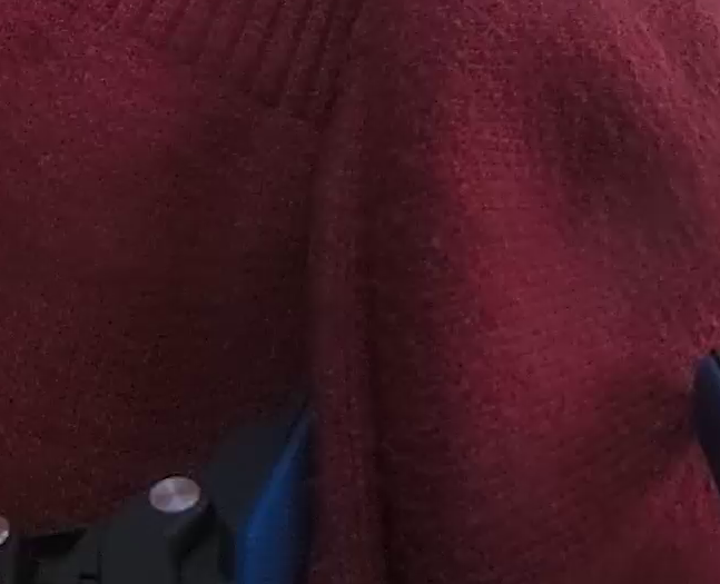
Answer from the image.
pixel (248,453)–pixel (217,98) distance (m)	0.073
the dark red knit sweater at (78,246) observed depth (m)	0.117
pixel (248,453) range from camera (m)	0.093
